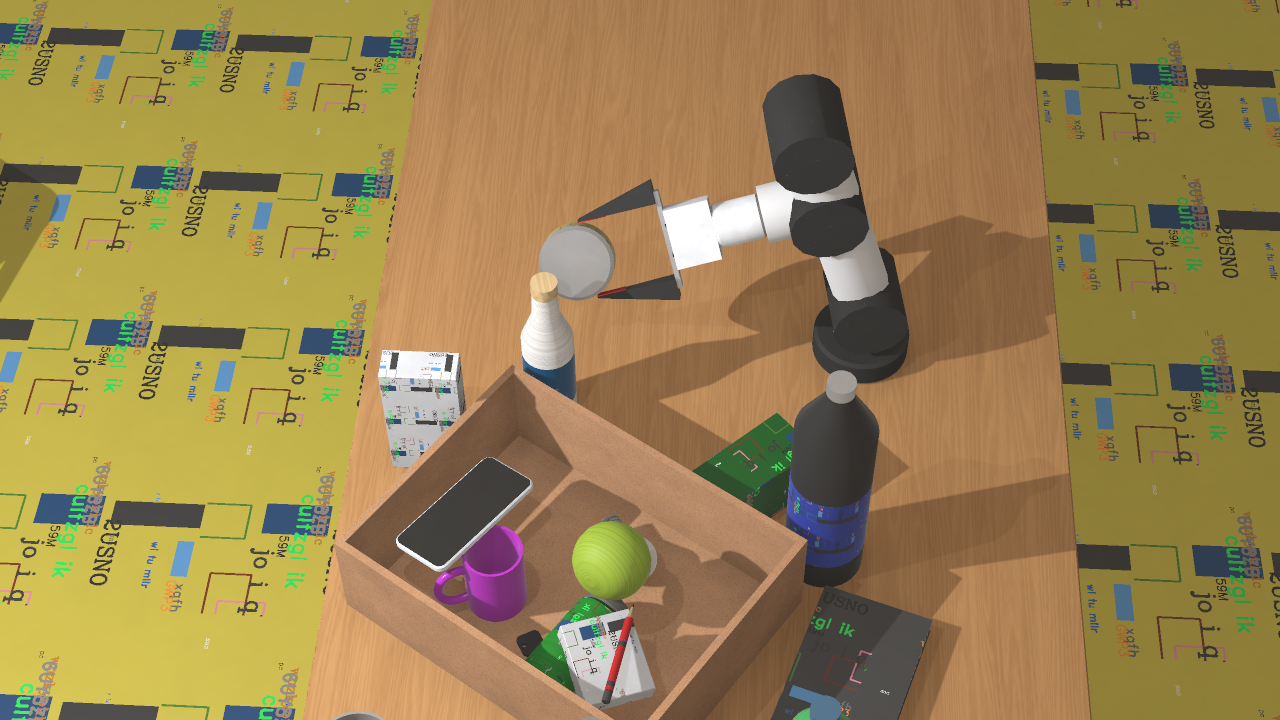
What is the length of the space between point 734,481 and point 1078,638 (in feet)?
1.34

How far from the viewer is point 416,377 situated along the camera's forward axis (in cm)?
227.9

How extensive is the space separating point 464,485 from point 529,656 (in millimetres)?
209

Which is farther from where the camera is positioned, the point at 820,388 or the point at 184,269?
the point at 184,269

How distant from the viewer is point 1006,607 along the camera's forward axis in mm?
2288

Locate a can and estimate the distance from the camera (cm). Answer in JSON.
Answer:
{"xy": [578, 260], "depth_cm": 233.4}

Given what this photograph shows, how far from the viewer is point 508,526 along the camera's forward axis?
2355mm

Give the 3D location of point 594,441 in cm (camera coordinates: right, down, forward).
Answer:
(-5.1, 9.1, 233.1)

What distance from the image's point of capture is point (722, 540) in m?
2.30

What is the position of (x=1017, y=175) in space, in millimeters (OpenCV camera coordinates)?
(488, -238, 2697)

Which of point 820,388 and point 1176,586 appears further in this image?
point 1176,586

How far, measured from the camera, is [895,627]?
2245 mm

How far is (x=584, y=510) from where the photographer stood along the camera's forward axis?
2.37m

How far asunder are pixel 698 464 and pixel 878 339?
0.26 metres

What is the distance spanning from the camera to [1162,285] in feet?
11.72

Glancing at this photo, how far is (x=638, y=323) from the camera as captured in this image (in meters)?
2.54

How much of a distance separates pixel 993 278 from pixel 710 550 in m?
0.54

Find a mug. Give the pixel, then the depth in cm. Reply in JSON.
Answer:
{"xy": [490, 576], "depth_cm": 220.6}

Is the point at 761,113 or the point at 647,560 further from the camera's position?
the point at 761,113
